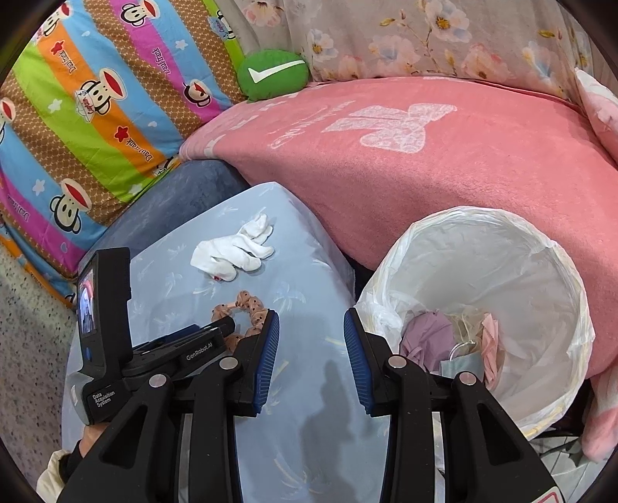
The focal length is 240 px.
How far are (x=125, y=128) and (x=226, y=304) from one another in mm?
931

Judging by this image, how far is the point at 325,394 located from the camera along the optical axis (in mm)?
175

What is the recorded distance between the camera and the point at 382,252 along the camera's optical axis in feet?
1.326

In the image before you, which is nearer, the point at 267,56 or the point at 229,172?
the point at 229,172

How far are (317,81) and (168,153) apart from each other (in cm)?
78.5

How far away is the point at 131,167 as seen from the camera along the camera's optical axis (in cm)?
72.1

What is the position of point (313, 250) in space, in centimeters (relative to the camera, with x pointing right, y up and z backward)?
(0.4, 1.1, -29.2)

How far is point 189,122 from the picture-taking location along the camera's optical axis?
2.763ft

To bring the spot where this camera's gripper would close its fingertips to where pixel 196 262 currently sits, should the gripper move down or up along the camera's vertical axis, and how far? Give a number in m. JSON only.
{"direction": "up", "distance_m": 0.034}

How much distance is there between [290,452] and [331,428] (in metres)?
0.042

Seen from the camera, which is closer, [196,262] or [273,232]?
[196,262]

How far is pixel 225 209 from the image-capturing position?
0.430 m

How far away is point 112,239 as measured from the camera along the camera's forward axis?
0.636 meters

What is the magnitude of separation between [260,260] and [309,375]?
0.536 feet

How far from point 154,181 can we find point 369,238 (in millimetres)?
956

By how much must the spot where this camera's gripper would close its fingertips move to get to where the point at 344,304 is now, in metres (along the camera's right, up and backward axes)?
(0.032, -0.007, -0.103)

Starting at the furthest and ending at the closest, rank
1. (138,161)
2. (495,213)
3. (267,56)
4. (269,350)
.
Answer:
(267,56) → (138,161) → (495,213) → (269,350)

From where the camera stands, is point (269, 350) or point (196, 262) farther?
point (196, 262)

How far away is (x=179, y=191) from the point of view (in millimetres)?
661

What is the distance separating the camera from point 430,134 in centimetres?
31.8

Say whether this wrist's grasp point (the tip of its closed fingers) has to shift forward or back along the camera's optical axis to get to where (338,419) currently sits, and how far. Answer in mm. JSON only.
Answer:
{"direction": "forward", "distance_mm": 28}

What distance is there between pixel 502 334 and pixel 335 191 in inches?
14.78

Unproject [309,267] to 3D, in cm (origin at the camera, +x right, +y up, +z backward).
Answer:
(-0.1, -0.9, -27.3)

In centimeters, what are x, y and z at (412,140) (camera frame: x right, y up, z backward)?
(15.9, 18.6, -31.5)

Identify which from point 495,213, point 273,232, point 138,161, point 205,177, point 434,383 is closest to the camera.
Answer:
point 434,383

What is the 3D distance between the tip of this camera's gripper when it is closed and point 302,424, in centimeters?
10.3

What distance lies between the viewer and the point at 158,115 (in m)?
0.710
